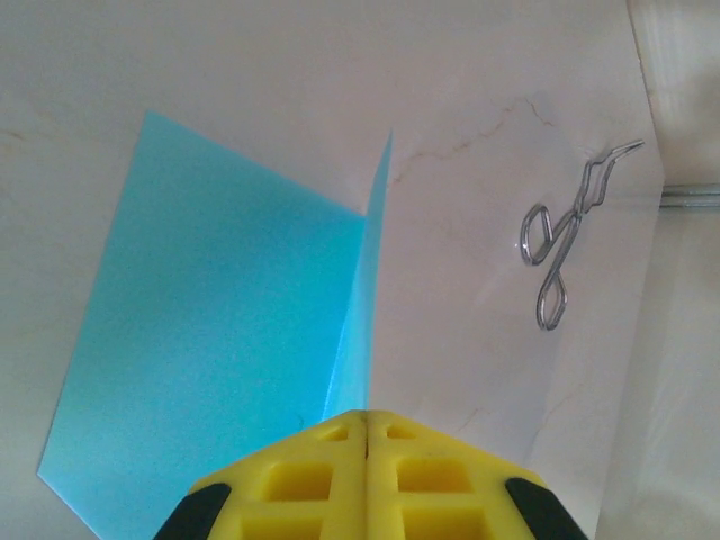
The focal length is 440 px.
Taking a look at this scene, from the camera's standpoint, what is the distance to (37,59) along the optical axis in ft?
0.343

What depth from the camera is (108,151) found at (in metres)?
0.117

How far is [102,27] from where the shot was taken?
11.4cm

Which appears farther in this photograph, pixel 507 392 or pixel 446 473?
pixel 507 392

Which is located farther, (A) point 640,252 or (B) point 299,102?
(A) point 640,252

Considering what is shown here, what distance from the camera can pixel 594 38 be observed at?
38.5cm

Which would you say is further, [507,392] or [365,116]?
[507,392]

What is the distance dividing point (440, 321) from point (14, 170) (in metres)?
0.196

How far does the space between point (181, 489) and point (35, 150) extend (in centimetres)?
10.8

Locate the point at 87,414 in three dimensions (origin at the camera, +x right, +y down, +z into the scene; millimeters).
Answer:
(-74, 39, 119)

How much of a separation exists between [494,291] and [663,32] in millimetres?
412

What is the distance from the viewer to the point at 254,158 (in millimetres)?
150

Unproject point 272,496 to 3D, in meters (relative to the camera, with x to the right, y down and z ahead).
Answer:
(-0.013, 0.034, 0.066)

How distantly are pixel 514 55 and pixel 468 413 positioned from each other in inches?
9.03

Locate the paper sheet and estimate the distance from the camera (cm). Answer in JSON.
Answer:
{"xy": [214, 338], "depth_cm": 14.5}

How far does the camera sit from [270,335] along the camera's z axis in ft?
0.528

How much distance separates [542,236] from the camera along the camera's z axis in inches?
13.33

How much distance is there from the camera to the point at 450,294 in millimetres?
250
